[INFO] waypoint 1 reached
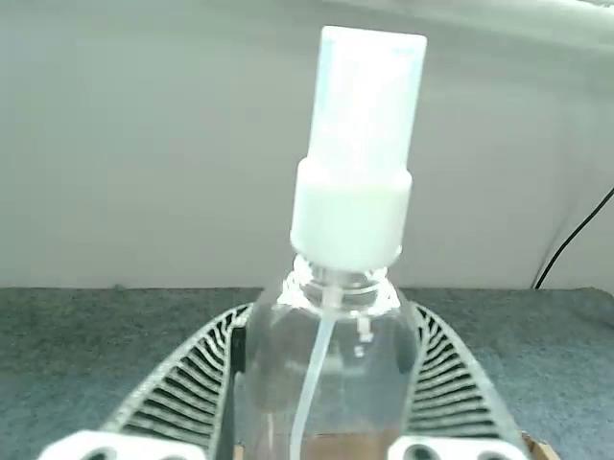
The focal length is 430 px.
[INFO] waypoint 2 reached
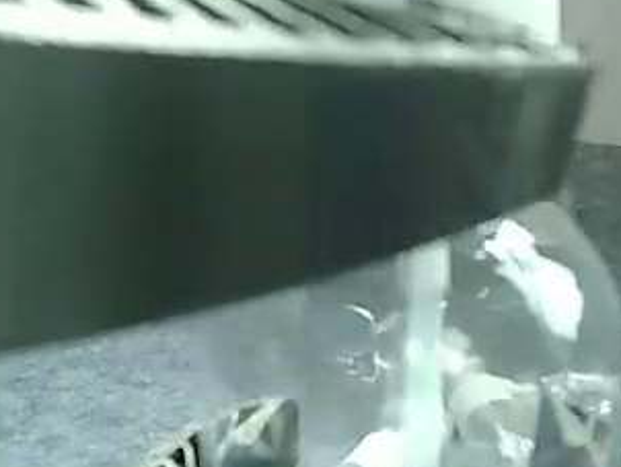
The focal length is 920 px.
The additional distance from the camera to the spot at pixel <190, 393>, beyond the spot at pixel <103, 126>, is 28.1 cm.
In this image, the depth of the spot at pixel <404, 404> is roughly 9.1 cm.
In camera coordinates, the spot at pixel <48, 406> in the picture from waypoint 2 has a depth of 33.8 cm.
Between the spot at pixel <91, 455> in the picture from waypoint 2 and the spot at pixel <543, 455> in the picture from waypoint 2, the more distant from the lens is the spot at pixel <91, 455> in the picture from waypoint 2.
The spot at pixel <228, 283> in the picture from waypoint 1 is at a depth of 39.2 cm.
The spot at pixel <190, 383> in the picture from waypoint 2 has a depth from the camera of 34.4 cm.
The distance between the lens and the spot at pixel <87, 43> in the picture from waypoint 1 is 29.6 cm.
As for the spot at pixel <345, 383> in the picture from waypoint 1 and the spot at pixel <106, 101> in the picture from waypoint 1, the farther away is the spot at pixel <106, 101> in the picture from waypoint 1.
